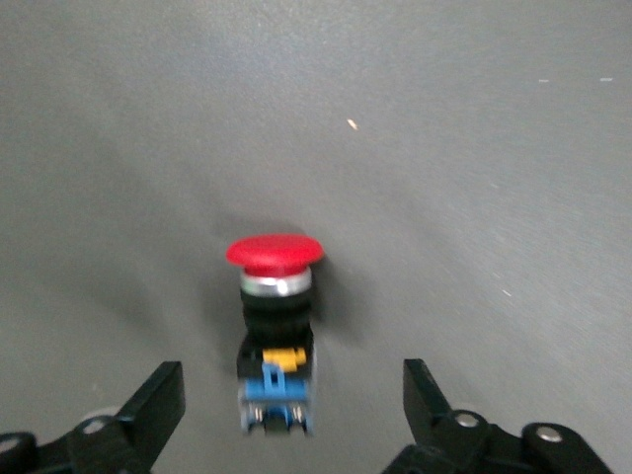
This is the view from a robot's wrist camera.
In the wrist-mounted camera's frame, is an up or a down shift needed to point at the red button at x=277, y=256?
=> up
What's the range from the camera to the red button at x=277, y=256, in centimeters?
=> 14.5
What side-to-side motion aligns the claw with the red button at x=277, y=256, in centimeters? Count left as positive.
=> 0.5
